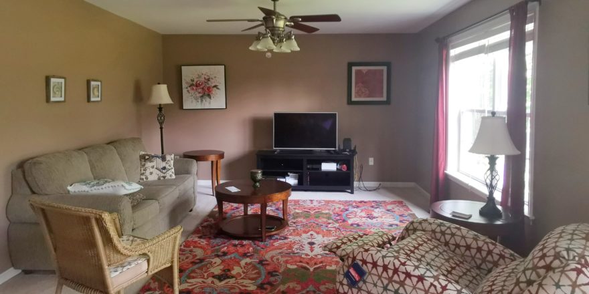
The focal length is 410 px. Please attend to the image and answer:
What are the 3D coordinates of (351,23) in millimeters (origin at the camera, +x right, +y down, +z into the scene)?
(757, -1654, 5512)

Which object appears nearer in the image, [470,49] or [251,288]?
[251,288]

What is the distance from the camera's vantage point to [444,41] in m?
4.82

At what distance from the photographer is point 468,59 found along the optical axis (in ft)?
14.7

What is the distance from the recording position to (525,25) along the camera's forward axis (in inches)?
121

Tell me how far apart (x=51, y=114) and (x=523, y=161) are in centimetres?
401

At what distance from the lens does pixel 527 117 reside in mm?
3283

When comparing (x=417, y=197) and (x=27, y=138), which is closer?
(x=27, y=138)

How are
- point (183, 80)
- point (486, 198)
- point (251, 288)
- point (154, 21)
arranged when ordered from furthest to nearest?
point (183, 80) > point (154, 21) > point (486, 198) > point (251, 288)

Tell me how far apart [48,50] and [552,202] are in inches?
169

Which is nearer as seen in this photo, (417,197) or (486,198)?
(486,198)

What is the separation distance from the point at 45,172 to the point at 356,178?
14.4ft

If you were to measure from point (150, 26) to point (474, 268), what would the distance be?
515 cm

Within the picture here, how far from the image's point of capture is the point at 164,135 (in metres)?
6.54

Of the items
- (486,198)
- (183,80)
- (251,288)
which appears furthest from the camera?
(183,80)

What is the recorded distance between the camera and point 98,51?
459cm

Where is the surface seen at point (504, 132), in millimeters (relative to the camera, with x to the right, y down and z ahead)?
(1445, -99, 2834)

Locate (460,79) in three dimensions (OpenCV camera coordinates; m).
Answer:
(1.92, -0.79, 4.77)

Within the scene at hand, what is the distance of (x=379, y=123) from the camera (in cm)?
641

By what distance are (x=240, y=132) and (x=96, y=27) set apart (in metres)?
2.64

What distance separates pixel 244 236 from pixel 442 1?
3.17 metres

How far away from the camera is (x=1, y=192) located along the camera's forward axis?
125 inches

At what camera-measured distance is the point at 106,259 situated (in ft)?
7.20
